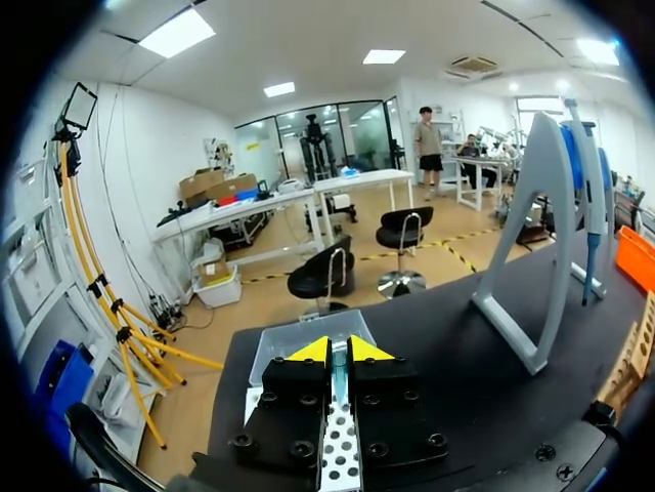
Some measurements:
Comparing pixel column 336, row 223 with pixel column 232, row 419, the object at greater depth is pixel column 336, row 223.
Of pixel column 177, row 357 and pixel column 285, row 212, the camera is closer to pixel column 177, row 357.
Looking through the camera, pixel column 242, row 148 is about 4.83 m away.
Seen from the camera, pixel column 188, row 195 lies at a depth of 2.25 m.
The distance from pixel column 188, row 195 to pixel column 242, row 148 is 3.38 m.
